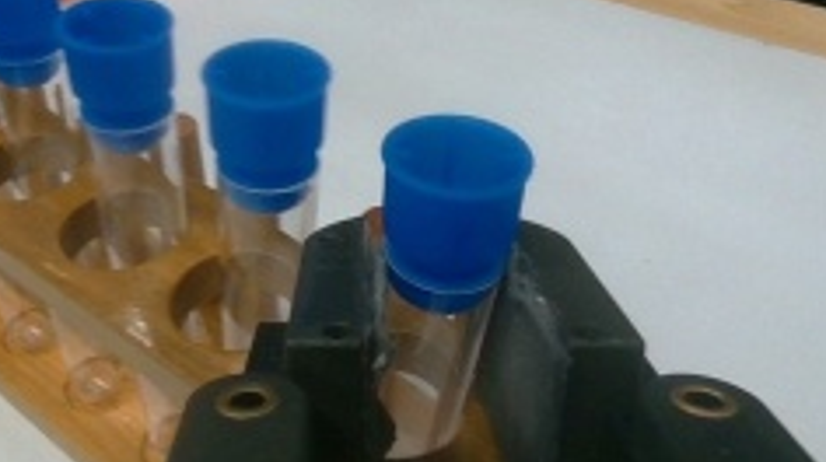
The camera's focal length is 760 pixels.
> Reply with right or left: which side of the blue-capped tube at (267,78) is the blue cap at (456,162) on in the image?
Right.
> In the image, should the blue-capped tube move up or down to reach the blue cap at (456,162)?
Down.
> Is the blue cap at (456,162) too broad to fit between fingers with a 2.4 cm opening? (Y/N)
N.
